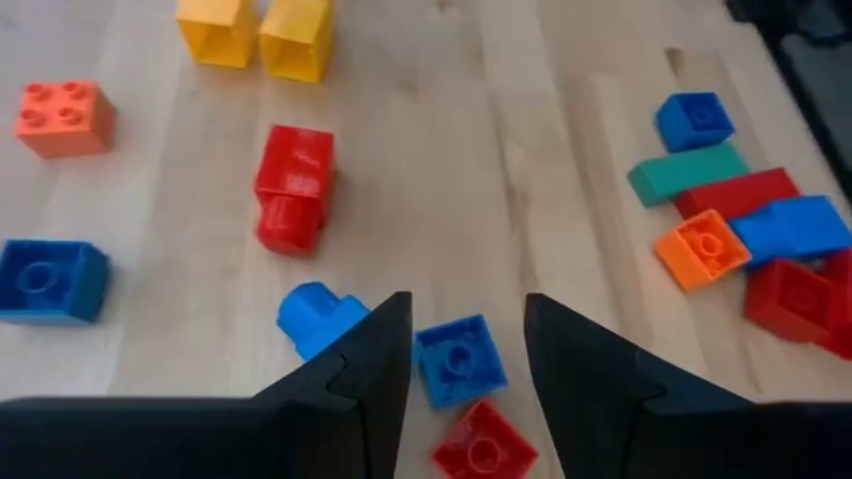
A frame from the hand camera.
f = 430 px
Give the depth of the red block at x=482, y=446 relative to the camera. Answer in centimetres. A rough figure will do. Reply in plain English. The red block at x=482, y=446 lies at roughly 17 cm from the camera.
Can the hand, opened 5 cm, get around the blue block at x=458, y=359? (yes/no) yes
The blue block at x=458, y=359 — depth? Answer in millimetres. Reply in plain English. Measured from the camera, the blue block at x=458, y=359 is 187 mm away.
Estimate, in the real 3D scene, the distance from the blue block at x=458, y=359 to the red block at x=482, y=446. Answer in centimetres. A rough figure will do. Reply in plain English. The distance separating the blue block at x=458, y=359 and the red block at x=482, y=446 is roughly 4 cm.
